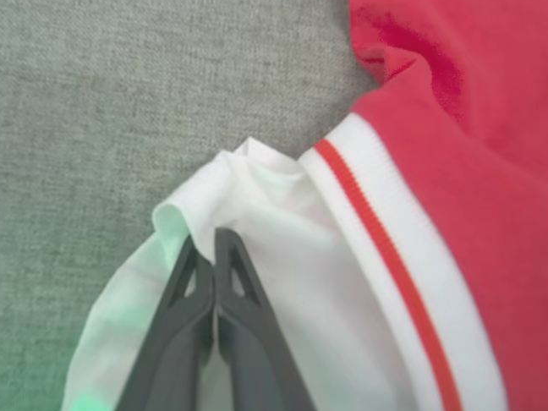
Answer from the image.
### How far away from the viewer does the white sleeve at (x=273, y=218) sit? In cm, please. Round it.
9

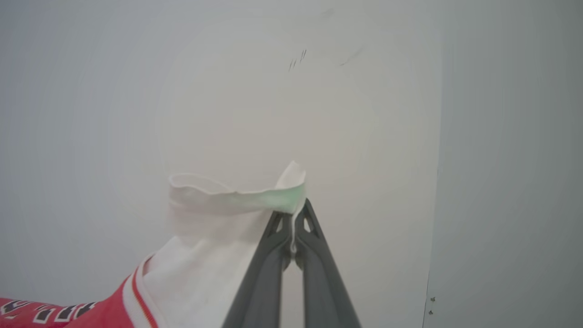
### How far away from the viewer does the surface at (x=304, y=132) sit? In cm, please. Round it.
36

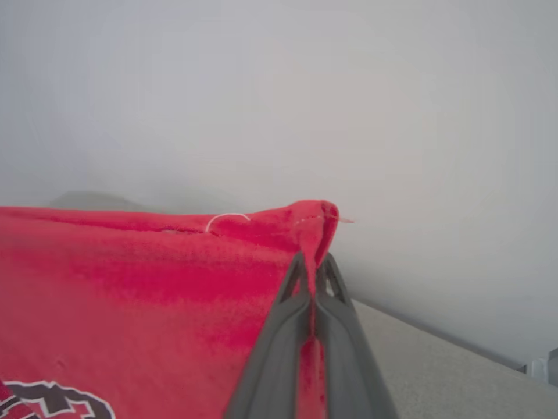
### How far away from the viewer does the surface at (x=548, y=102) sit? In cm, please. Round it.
24

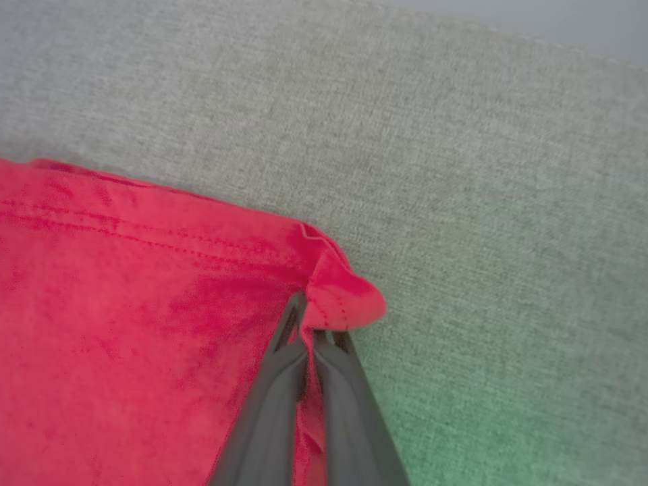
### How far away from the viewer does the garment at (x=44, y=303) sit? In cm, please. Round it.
11

